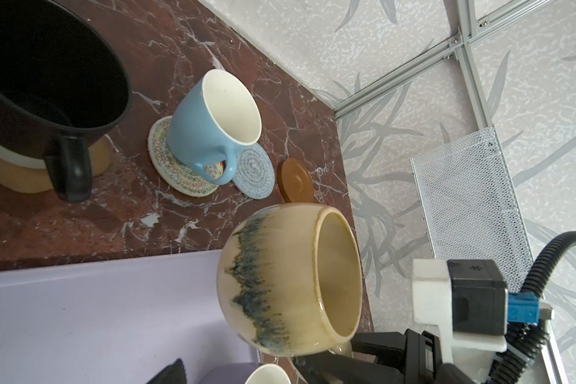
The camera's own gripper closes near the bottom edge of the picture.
Question: How far ahead of the fingertips, along the gripper's axis, is the tray at pixel <58, 339>?
Options: 16 cm | 10 cm
Answer: 10 cm

Question: Estimate the left/right move needed to align the gripper with the cream mug at pixel <289, 278>.
Answer: 1 cm to the left

Question: Is the blue mug at pixel <212, 142> inside 20 cm of the manipulator's finger tips?
Options: Yes | No
Answer: No

Question: What is the lateral distance, with direction, from the gripper tips to the grey coaster at pixel <253, 179>?
Options: 9 cm to the left | 9 cm to the right
Answer: 9 cm to the left

Question: In the approach direction, what's the distance between the fingertips and the cream mug at pixel <289, 278>?
Options: 22 cm | 3 cm | 11 cm | 6 cm
Answer: 6 cm

